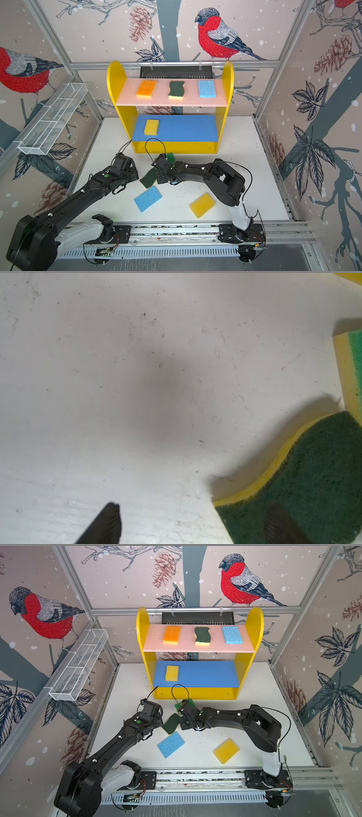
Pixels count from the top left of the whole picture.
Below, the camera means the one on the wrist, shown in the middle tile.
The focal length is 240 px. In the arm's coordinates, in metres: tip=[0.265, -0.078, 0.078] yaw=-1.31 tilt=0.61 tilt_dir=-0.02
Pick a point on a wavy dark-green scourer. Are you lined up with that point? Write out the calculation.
Wavy dark-green scourer: pixel (314, 482)
Spot straight below the gripper: (169, 468)
Offset right in the picture: about 0.091 m
Offset up in the picture: about -0.008 m
Picture right, in the arm's axes = (cos(yaw), sin(yaw)) = (cos(-1.31), sin(-1.31)) = (0.258, -0.966)
Picture up, in the arm's axes = (-sin(yaw), cos(yaw)) = (0.966, 0.258)
Move = offset right * picture right + offset up * picture up = 0.091 * (0.258, -0.966) + (-0.008) * (0.966, 0.258) = (0.016, -0.090) m
Target = tip + move = (0.265, -0.078) + (0.016, -0.090) = (0.281, -0.168) m
Length of the move = sqrt(0.016^2 + (-0.090)^2) = 0.091 m
Lined up (within 0.02 m)? 0.091 >= 0.02, so no
